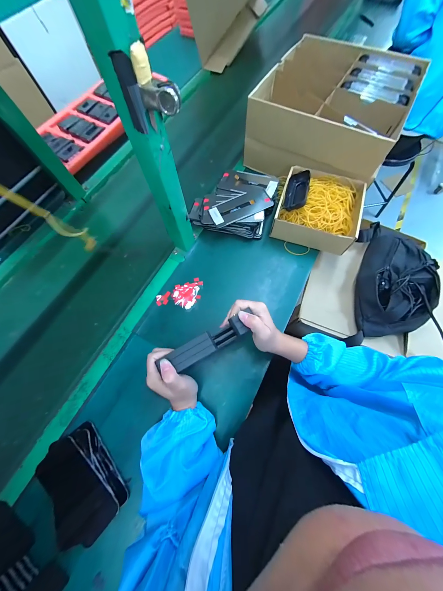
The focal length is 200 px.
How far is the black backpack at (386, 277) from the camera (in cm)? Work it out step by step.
Edges: (378, 222), (378, 337)
True size: about 28.6 cm
Size in the image = 337 - 222 = 115 px
Distance = focal length * true size / size in the image = 200 * 28.6 / 115 = 49.7 cm
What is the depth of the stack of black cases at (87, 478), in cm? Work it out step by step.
Edges: (51, 443), (101, 533)
True size: about 18.4 cm
Size in the image = sqrt((101 - 51)^2 + (533 - 443)^2) = 103 px
Distance = focal length * true size / size in the image = 200 * 18.4 / 103 = 35.7 cm
